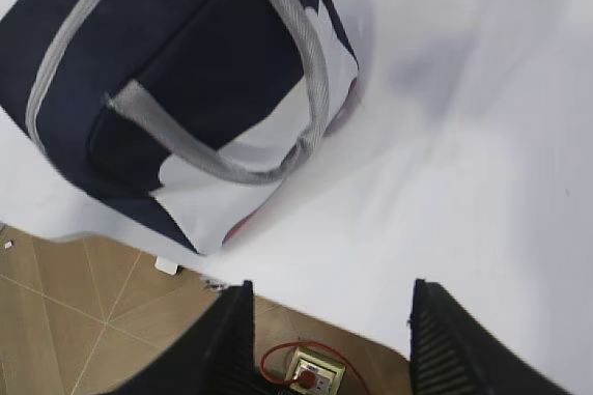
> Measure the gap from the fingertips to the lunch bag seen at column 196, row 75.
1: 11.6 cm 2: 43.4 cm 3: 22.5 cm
3: 22.5 cm
